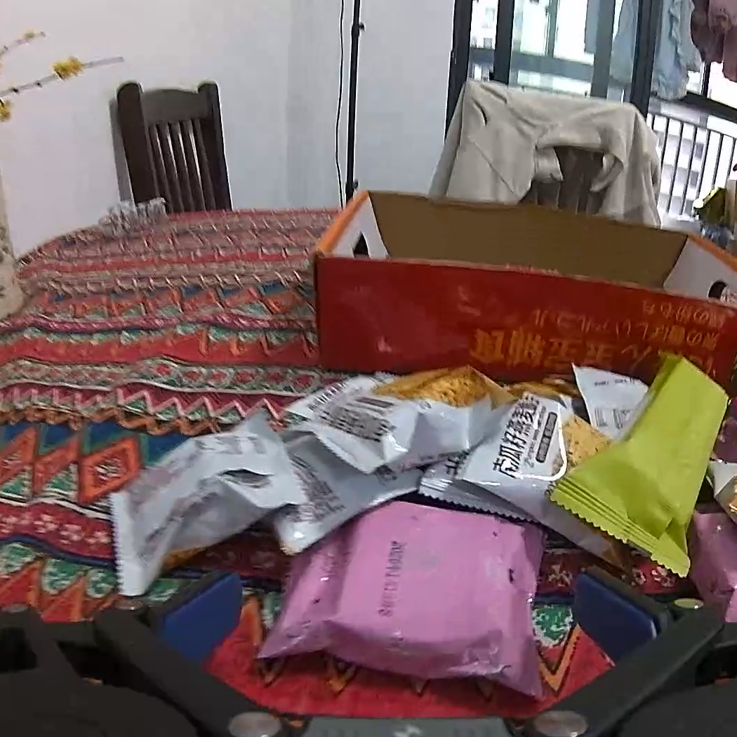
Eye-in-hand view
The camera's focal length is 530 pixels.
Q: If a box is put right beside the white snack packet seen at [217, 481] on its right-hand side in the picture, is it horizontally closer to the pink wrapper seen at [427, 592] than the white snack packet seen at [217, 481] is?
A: yes
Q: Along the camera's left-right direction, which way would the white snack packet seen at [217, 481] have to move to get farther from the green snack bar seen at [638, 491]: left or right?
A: left
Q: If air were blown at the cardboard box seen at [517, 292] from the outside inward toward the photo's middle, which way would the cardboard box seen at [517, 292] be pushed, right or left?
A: left
